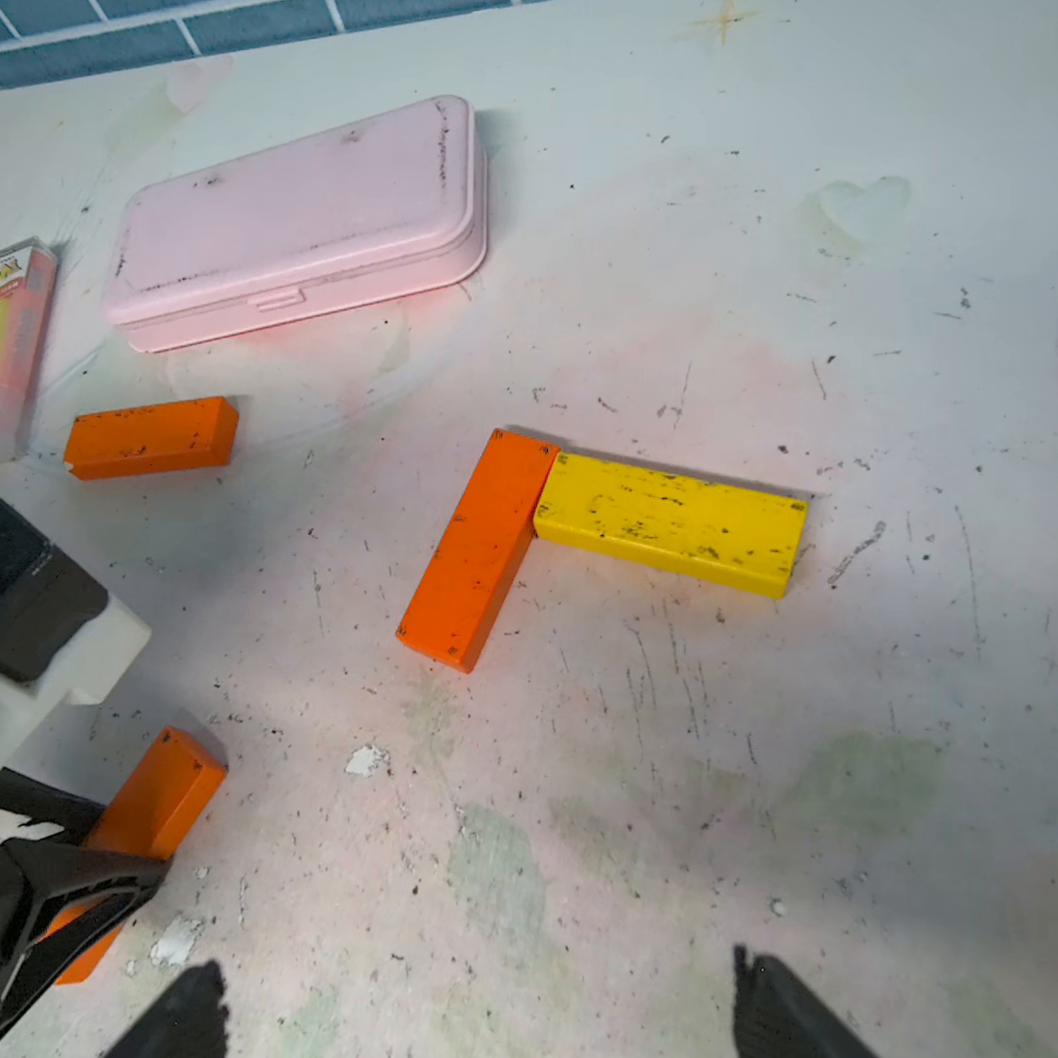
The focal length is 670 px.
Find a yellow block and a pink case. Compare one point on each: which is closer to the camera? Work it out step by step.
Yellow block: at (675, 523), depth: about 23.7 cm
Pink case: at (337, 220), depth: about 31.7 cm
Comparison: 23.7 < 31.7
Closer to the camera: yellow block
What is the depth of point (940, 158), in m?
0.27
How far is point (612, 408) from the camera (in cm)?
27.7
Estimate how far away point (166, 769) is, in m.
0.26
